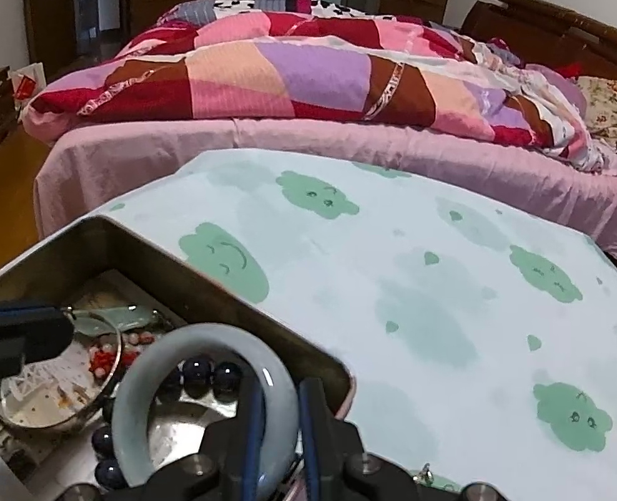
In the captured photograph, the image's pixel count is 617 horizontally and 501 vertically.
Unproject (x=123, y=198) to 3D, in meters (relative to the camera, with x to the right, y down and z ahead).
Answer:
(-0.138, -0.042, 0.264)

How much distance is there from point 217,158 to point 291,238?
125mm

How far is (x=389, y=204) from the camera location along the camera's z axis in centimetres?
29.0

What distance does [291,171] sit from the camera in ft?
0.985

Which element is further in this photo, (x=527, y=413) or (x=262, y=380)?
(x=527, y=413)

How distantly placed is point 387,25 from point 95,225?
3.898 feet

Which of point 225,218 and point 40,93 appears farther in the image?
point 40,93

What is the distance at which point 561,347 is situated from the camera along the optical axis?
20.8 centimetres

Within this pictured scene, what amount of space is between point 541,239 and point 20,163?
1.963m

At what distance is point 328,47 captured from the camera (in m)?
0.832

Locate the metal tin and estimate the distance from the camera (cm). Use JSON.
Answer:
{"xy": [138, 242], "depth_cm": 16.3}

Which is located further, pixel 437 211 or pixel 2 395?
pixel 437 211

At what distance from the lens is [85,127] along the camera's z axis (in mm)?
667

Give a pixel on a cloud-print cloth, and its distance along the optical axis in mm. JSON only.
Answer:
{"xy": [475, 304], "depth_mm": 227}

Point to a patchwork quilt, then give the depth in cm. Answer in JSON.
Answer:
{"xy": [318, 74], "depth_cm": 76.3}

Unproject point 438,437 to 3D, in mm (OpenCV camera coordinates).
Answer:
(64, 87, 159)

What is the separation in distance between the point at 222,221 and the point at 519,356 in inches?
8.15

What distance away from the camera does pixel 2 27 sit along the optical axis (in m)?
1.716

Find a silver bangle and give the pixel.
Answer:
(100, 392)

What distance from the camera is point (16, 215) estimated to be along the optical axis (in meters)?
1.137

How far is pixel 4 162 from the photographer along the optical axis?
1410mm

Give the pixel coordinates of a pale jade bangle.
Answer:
(194, 367)
